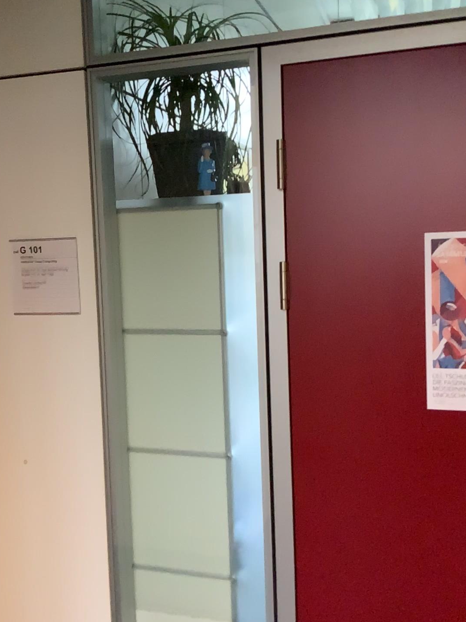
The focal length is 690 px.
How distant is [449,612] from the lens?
1.72m

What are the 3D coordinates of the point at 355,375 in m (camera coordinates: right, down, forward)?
(0.30, 0.16, 1.72)

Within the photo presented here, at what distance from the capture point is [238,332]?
1.84 metres

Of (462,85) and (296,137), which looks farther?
(296,137)

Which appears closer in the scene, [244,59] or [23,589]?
[244,59]

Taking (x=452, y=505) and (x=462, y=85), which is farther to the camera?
(x=452, y=505)

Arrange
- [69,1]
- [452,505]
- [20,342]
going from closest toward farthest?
[452,505], [69,1], [20,342]

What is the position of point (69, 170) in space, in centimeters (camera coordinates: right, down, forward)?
(-45, -39, 186)

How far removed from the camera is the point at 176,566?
2.04 metres

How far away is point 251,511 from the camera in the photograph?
185cm

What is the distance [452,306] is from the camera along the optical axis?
1630mm

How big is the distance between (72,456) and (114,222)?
68cm

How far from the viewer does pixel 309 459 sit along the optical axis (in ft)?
5.83

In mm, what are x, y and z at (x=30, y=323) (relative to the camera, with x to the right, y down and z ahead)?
(-579, 34, 1952)

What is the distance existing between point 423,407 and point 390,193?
52 cm

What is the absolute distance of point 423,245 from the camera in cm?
164

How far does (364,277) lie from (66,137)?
885 millimetres

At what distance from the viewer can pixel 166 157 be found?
2.05 meters

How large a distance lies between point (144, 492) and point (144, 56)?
48.7 inches

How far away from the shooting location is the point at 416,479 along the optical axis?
171 centimetres

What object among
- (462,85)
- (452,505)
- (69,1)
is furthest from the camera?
(69,1)

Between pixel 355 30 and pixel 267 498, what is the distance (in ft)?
3.87

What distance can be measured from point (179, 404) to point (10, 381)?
1.63ft
